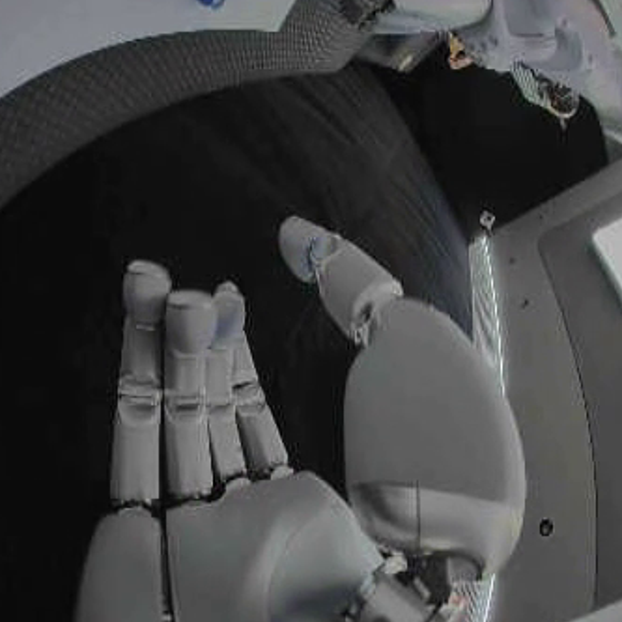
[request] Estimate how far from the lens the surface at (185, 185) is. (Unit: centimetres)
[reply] It's about 24 cm away.
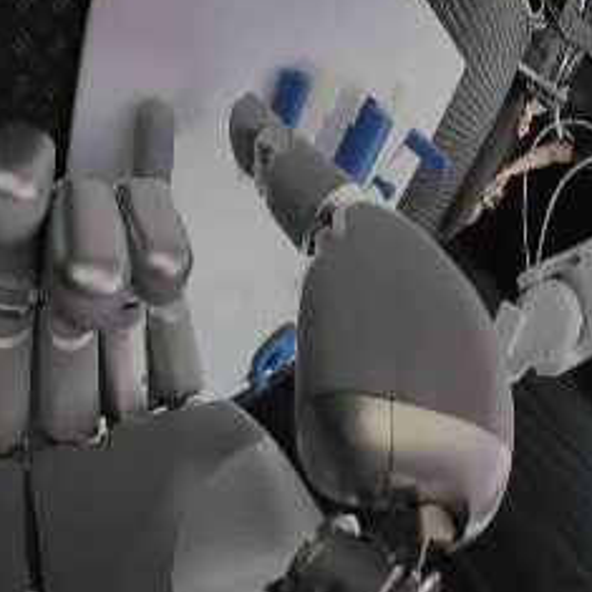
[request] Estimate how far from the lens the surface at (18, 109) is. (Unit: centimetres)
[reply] It's about 8 cm away.
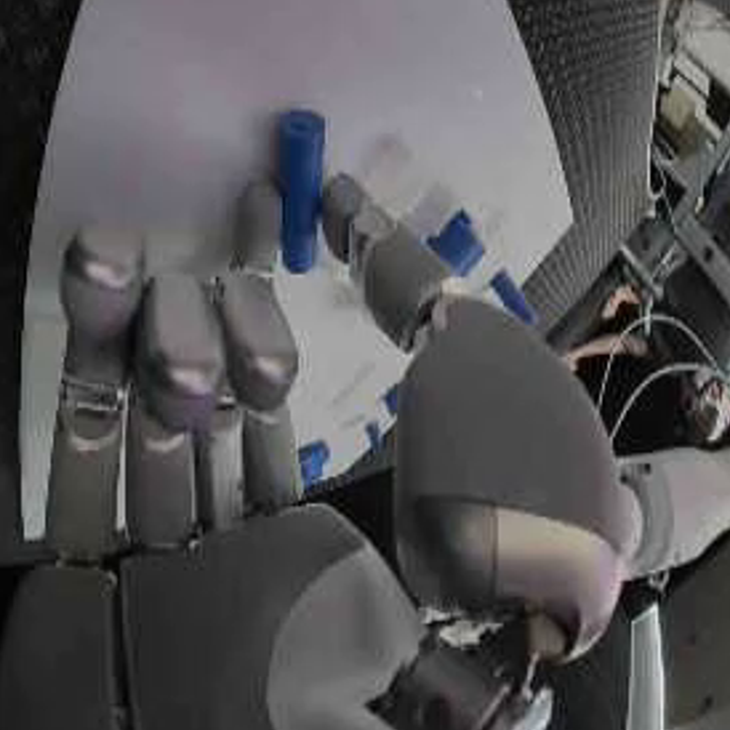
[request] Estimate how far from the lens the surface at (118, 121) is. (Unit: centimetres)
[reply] It's about 7 cm away.
